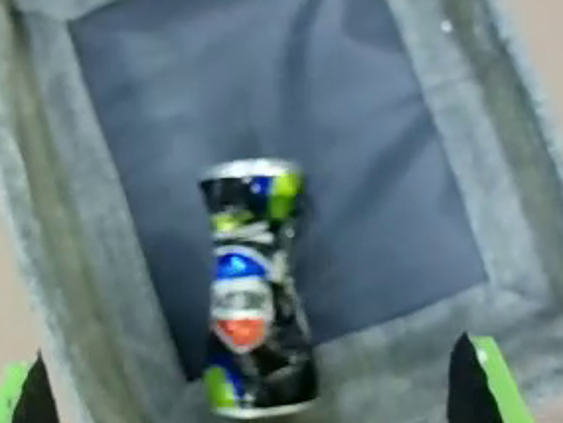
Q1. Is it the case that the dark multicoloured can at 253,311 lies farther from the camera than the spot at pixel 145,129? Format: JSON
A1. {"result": false}

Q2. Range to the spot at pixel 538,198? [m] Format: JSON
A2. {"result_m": 0.322}

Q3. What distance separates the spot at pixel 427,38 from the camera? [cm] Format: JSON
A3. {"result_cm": 35.2}

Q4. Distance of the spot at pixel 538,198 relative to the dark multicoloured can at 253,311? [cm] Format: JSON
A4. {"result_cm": 14.0}

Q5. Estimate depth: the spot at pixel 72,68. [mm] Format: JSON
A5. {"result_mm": 369}

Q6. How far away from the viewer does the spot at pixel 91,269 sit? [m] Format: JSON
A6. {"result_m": 0.359}

